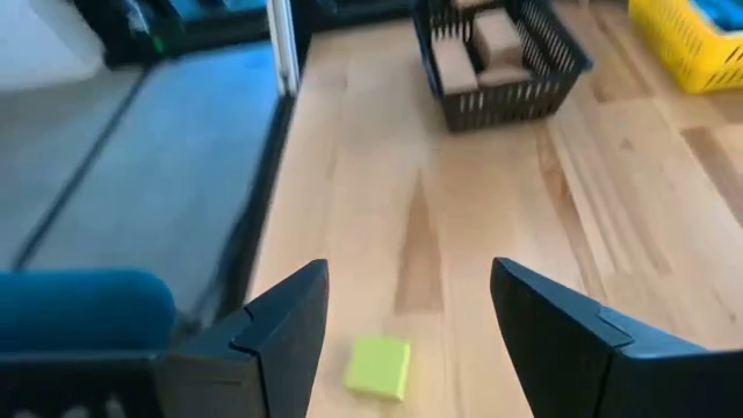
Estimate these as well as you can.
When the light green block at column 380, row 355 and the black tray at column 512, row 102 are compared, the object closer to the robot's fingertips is the light green block.
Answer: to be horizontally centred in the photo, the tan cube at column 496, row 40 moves left.
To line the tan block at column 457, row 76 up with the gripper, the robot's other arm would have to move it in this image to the left.
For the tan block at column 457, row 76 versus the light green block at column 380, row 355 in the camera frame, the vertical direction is up.
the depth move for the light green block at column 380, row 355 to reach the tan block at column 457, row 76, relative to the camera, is farther
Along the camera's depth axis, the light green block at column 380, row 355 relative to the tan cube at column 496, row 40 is closer.
